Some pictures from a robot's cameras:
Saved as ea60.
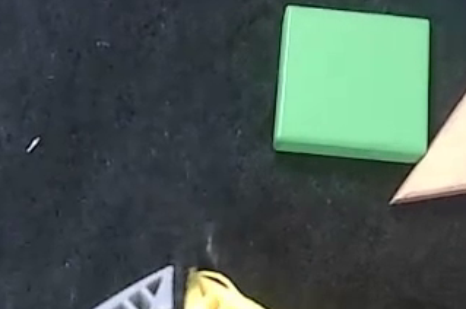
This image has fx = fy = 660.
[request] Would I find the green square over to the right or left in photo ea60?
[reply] right
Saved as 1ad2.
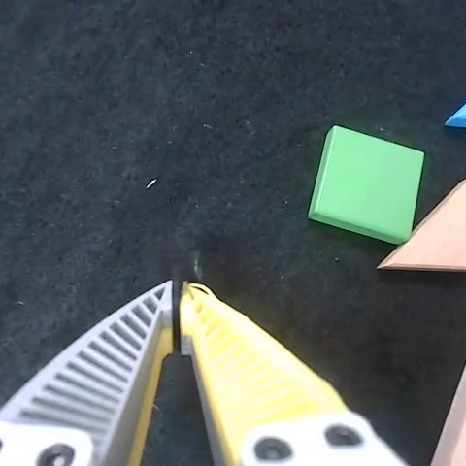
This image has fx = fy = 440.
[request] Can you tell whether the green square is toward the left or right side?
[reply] right
